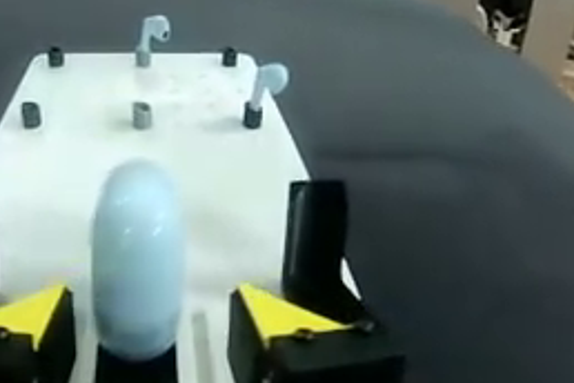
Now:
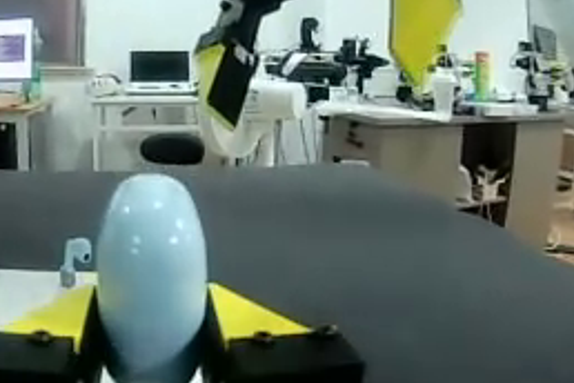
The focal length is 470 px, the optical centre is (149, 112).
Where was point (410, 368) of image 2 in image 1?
[468, 167]
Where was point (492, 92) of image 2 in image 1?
out of view
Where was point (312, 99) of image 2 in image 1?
out of view
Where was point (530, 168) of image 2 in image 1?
[545, 26]
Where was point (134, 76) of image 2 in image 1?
out of view
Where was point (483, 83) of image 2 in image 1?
out of view
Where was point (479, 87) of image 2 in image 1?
out of view
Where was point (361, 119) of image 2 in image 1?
out of view
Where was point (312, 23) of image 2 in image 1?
out of view
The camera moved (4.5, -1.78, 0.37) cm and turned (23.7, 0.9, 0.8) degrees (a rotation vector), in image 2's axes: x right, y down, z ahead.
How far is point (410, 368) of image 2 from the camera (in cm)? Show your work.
In image 1: (468, 167)
Lens distortion: too large to triangulate
Depth by eye ~ 19.4 cm
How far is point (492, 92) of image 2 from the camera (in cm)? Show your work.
In image 1: out of view, so can't triangulate
Depth by eye ~ 151.4 cm
